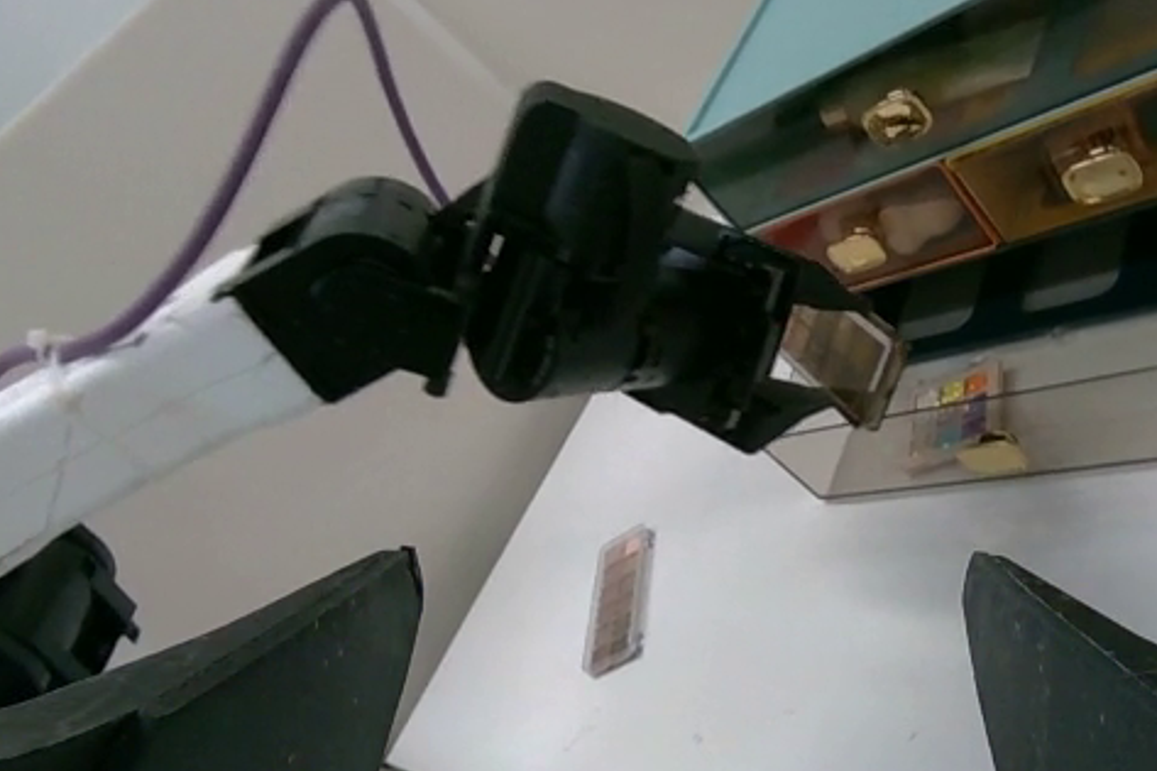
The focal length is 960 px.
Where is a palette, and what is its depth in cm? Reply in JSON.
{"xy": [845, 363], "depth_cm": 48.2}
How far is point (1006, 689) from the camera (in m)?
0.127
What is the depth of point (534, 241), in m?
0.347
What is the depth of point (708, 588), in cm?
71.4
